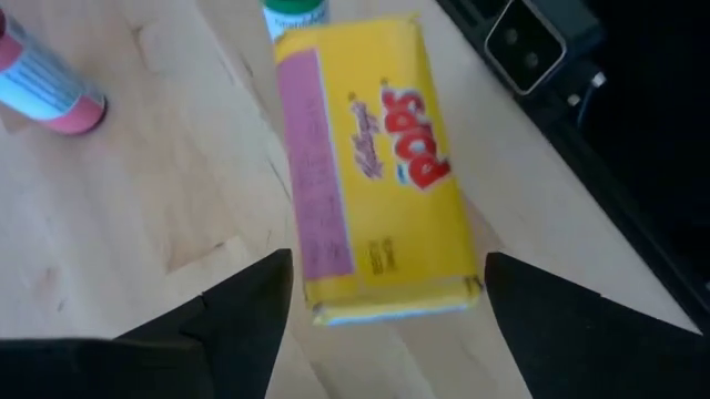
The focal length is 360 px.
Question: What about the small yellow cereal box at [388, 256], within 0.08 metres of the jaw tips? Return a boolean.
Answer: True

